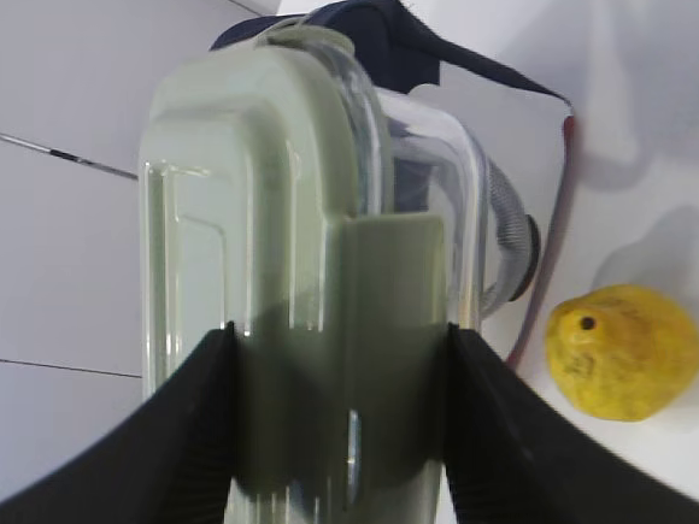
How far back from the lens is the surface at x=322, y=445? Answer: Approx. 105 millimetres.
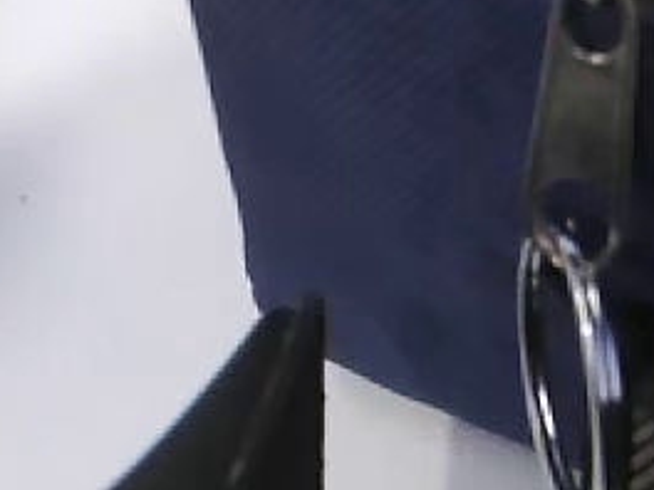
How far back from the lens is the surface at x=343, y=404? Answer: Approx. 199 millimetres.
